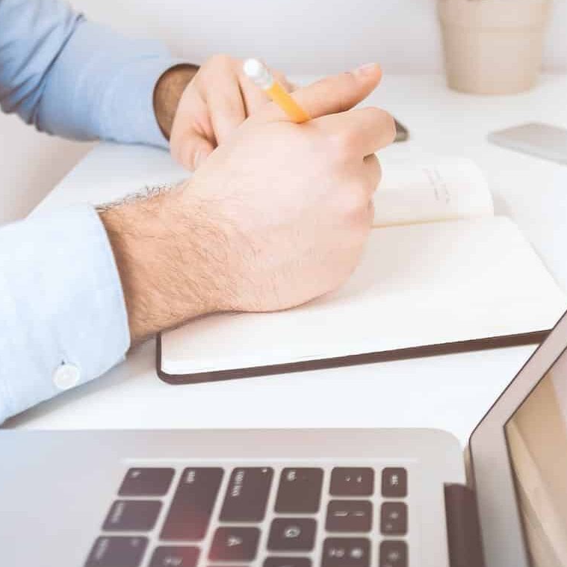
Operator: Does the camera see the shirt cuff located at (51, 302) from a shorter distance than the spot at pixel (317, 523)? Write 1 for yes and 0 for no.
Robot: 0
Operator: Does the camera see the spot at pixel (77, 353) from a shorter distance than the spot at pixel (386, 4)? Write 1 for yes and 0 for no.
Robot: 1
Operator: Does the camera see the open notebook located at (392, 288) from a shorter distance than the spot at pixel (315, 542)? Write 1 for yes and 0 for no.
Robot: 0
